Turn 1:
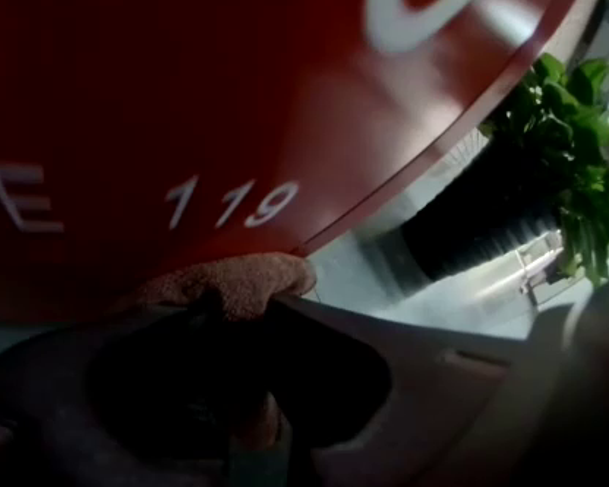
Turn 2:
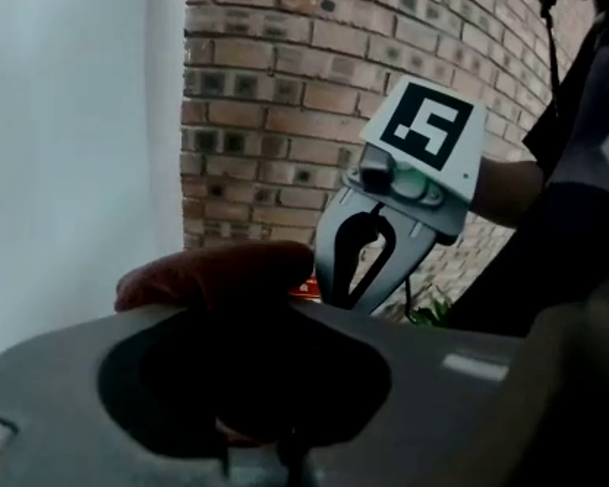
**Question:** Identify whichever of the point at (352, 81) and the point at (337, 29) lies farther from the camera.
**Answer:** the point at (352, 81)

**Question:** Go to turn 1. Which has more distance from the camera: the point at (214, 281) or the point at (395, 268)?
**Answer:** the point at (395, 268)

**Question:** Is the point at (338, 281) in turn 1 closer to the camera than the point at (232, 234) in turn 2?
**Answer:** yes

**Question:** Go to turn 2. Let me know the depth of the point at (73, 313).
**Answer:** 31.3 cm

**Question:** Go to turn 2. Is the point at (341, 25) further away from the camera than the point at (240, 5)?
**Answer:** yes

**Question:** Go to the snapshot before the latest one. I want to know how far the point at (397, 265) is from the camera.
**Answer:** 42.1 cm

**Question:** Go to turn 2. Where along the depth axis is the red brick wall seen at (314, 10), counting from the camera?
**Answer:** 27.8 cm

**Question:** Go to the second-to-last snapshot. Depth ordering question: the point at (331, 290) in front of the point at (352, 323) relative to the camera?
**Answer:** no

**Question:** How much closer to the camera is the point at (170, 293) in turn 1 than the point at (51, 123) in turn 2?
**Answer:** 6.1 cm

